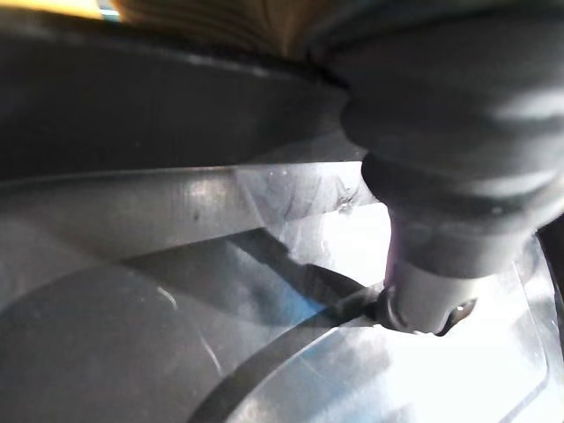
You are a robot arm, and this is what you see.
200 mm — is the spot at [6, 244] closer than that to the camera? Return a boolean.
true
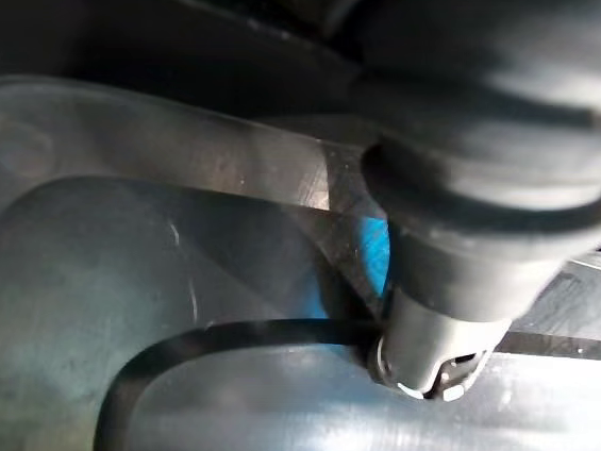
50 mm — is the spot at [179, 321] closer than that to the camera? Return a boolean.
false
